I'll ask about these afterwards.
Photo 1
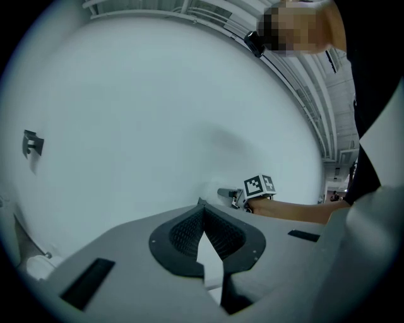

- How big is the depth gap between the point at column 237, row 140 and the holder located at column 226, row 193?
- 4.9 inches
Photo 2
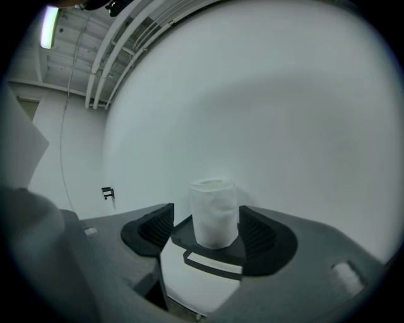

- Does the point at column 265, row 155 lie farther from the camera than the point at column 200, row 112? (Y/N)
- N
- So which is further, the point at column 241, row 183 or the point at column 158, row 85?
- the point at column 158, row 85
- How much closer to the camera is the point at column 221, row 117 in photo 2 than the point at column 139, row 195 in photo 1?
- 4.6 inches
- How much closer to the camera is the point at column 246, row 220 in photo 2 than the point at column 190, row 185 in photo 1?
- 12.4 inches
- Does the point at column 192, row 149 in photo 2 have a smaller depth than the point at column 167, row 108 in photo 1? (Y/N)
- Y
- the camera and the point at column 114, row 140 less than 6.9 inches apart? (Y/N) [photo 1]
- N
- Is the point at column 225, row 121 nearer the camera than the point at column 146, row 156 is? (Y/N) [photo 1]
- N
